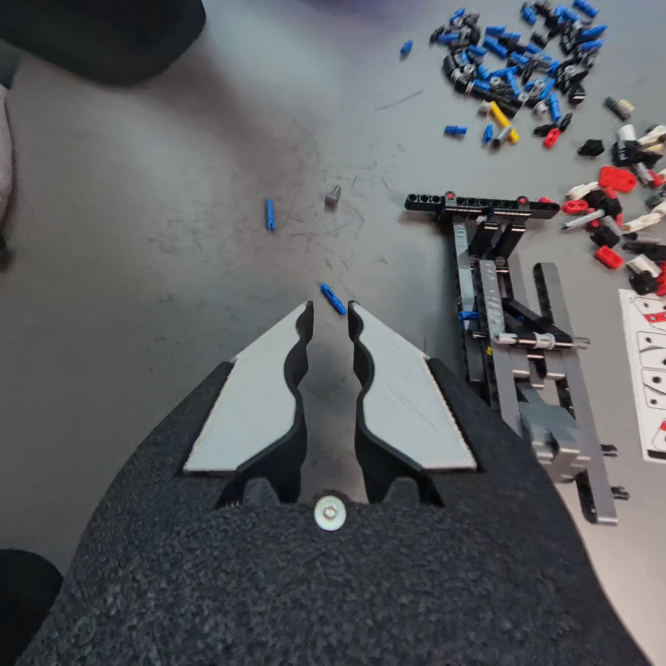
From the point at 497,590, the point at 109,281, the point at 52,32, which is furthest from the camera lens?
the point at 52,32

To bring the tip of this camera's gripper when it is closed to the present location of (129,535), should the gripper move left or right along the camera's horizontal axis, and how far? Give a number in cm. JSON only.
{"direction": "left", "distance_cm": 3.8}

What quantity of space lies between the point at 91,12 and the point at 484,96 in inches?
12.40

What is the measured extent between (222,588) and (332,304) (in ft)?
0.501

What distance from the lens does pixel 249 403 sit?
79mm

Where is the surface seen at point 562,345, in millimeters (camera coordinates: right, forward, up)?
(103, 125, -6)

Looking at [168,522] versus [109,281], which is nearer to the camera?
[168,522]

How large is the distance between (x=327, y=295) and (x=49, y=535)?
20.2 centimetres

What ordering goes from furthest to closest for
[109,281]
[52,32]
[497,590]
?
[52,32], [109,281], [497,590]

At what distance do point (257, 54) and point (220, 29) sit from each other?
4.5cm

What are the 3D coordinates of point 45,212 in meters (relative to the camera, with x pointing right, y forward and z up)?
(-0.204, 0.198, 0.086)

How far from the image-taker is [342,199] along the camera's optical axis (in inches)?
8.01

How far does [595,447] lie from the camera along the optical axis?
0.380ft

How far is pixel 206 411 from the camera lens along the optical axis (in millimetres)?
76

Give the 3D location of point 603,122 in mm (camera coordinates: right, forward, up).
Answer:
(215, 221, 166)

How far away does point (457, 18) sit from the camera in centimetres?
24.5

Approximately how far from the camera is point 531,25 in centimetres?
24.8

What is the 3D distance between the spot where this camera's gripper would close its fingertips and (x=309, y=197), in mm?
101

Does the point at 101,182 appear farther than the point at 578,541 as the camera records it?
Yes

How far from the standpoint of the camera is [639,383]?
17.1cm

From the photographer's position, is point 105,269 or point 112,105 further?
point 112,105

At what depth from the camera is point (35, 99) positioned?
8.79 inches

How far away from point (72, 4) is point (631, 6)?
0.479 m

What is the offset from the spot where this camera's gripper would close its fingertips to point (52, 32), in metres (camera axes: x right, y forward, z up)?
(-0.217, 0.064, 0.218)

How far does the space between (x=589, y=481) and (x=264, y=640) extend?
0.445ft

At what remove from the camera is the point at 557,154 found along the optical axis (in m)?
0.214

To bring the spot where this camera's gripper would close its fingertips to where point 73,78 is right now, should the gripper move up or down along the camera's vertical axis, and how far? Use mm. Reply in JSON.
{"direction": "up", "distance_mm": 194}
